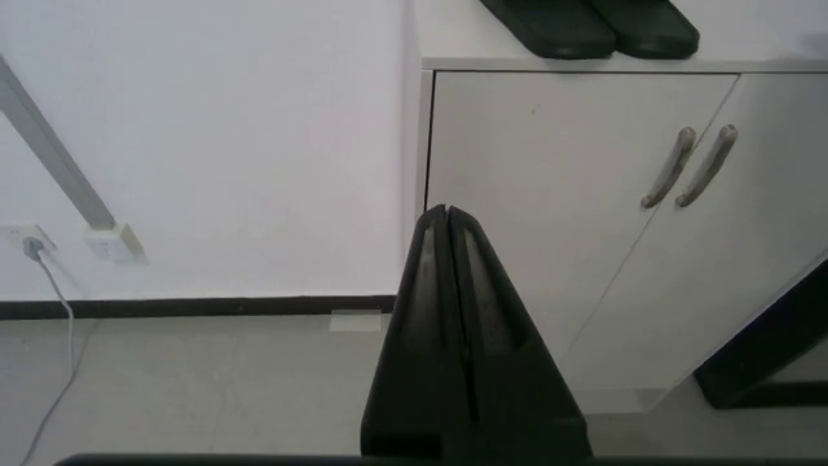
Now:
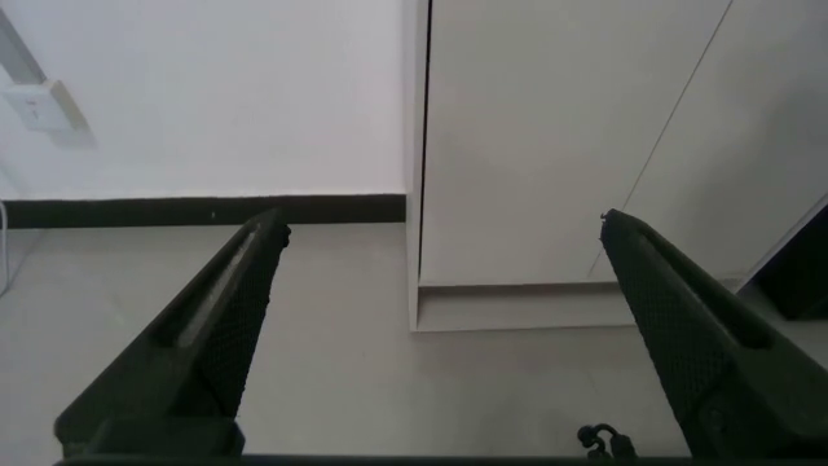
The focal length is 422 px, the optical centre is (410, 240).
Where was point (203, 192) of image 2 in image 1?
[235, 294]
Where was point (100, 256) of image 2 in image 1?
[148, 346]
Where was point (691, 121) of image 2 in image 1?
[611, 319]
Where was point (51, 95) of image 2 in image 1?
[120, 238]
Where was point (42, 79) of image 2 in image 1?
[113, 225]
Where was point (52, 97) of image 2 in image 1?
[121, 239]
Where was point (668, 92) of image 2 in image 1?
[592, 308]
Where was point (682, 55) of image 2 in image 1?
[600, 293]
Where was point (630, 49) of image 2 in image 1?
[563, 293]
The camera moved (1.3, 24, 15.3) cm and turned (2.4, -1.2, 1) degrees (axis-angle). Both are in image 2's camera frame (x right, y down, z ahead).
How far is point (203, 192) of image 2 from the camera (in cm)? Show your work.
Same point in image 1: (235, 294)
Lens distortion: small
Corrected for the turn = (235, 294) rotated by (-2.4, 1.2, -1) degrees = (245, 315)
Parallax in y = 315 - 192 = 123 px
Pixels from centre = 315 - 240 = 75 px
Depth = (focal length * move down - pixels from centre * move ahead) / parallax = (422 * 24 - 75 * 15.3) / 123 = (10128 - 1147.5) / 123 = 8980.5 / 123 = 73.0 cm
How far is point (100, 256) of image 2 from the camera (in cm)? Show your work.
Same point in image 1: (148, 346)
Lens distortion: small
Corrected for the turn = (148, 346) rotated by (-2.4, 1.2, -1) degrees = (159, 368)
Parallax in y = 368 - 256 = 112 px
Pixels from centre = 368 - 240 = 128 px
Depth = (focal length * move down - pixels from centre * move ahead) / parallax = (422 * 24 - 128 * 15.3) / 112 = (10128 - 1958.4) / 112 = 8169.6 / 112 = 72.9 cm
